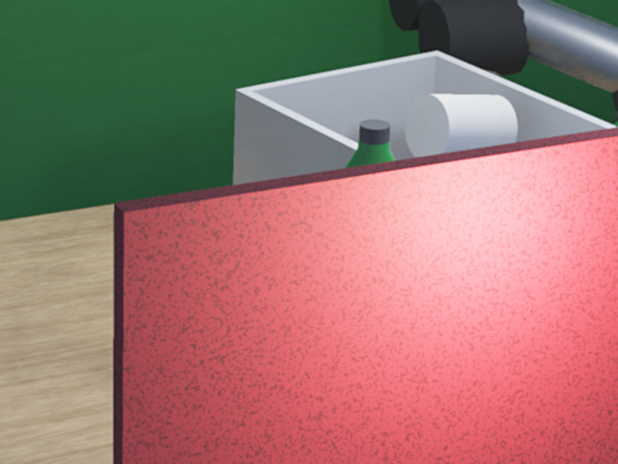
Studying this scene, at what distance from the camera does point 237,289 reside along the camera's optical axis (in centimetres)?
162.9

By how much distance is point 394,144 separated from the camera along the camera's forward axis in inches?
100.87

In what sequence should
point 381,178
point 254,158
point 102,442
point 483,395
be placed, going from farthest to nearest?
point 254,158 → point 102,442 → point 483,395 → point 381,178

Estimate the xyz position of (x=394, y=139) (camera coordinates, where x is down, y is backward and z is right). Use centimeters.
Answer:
(-11.3, -255.9, 10.5)

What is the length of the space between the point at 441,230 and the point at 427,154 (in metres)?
0.67

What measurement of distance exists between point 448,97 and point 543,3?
37.5 centimetres

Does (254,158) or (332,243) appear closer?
(332,243)

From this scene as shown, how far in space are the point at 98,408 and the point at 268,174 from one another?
387 millimetres

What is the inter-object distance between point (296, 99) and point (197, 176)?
0.39m

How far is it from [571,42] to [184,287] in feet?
3.77

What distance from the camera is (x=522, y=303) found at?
5.812 ft

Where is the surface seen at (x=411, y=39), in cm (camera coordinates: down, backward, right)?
(-26.6, -288.8, 14.2)

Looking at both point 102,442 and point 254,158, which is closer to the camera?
point 102,442

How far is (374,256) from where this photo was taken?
168.0 cm

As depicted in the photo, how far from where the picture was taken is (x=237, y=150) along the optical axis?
242.7cm

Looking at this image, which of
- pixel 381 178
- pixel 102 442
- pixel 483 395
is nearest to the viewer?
pixel 381 178

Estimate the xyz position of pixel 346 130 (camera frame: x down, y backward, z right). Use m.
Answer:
(-0.122, -2.507, 0.045)

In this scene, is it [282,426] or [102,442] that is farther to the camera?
[102,442]

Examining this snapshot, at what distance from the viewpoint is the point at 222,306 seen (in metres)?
1.63

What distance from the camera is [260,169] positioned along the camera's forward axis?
2395mm

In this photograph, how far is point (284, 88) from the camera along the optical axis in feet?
7.97

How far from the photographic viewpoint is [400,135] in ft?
8.41

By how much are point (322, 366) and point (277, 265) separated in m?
0.11
